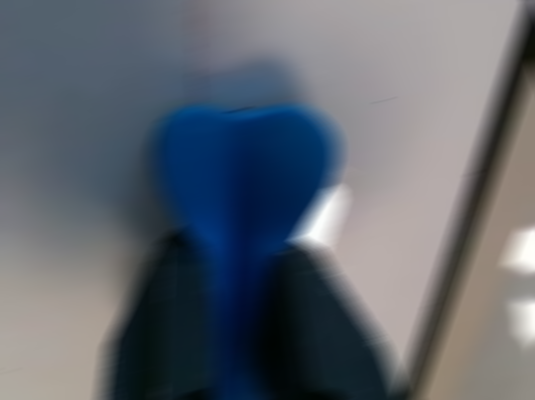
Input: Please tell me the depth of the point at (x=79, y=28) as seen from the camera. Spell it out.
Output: eleven centimetres
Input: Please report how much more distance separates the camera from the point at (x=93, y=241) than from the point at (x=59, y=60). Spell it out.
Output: two centimetres
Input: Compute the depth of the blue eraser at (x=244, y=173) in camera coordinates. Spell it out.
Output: eleven centimetres
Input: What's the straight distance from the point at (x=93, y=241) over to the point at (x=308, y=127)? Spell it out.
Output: six centimetres
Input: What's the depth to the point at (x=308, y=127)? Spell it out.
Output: eleven centimetres
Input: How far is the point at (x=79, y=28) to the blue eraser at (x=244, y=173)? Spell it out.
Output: four centimetres
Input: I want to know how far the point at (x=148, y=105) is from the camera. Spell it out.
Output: twelve centimetres
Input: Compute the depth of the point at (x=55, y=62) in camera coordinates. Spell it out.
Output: eleven centimetres
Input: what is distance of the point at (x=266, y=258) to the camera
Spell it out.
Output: eleven centimetres
